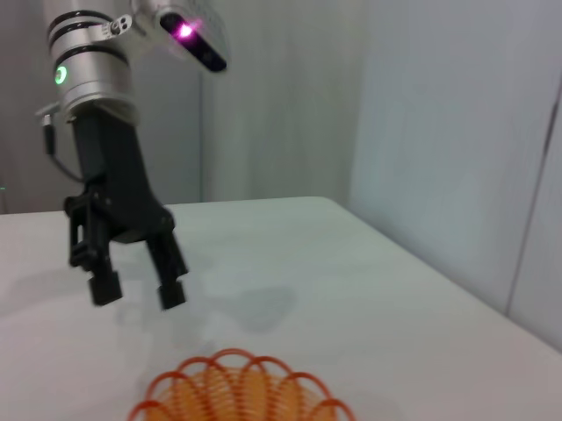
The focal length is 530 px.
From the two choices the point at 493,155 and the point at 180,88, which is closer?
the point at 493,155

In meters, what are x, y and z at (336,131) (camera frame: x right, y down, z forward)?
(0.100, -0.163, 1.070)

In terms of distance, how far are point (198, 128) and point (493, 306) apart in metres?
1.640

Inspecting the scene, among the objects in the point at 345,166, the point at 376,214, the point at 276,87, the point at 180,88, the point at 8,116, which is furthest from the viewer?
the point at 180,88

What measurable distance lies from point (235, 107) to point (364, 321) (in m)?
1.183

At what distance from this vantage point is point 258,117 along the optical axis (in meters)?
1.457

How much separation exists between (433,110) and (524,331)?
30.4 cm

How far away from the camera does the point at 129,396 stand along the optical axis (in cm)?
42.2

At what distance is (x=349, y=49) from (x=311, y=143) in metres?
0.234

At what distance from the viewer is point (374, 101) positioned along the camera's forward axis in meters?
0.842

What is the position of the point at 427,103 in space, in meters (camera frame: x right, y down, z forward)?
(0.190, -0.148, 0.725)

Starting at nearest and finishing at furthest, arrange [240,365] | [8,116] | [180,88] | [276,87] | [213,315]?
[240,365], [213,315], [276,87], [8,116], [180,88]

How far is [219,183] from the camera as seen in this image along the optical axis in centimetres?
188.3

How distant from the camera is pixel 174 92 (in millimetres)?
2008

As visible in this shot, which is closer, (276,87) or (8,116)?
(276,87)

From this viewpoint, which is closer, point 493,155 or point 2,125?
point 493,155

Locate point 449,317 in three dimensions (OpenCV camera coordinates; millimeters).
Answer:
(177, 116, 585)

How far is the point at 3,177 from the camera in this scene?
1.805m

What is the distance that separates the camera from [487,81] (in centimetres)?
62.6

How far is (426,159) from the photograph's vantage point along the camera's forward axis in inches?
28.86

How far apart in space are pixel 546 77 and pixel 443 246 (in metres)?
0.249

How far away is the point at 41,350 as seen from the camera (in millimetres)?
466

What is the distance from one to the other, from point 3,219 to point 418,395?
56.8 centimetres
